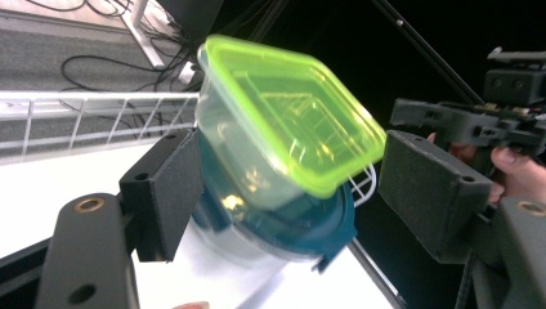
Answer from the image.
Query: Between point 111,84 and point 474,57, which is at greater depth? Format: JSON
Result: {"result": "point 111,84"}
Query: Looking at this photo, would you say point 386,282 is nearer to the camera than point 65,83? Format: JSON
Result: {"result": true}
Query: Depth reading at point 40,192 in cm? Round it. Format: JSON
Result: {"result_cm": 17}
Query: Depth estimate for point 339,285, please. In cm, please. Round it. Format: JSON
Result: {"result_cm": 56}
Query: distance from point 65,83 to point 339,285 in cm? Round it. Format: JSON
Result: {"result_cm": 137}
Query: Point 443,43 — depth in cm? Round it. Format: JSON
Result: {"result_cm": 109}
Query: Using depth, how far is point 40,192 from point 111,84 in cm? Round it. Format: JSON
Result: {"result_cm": 142}
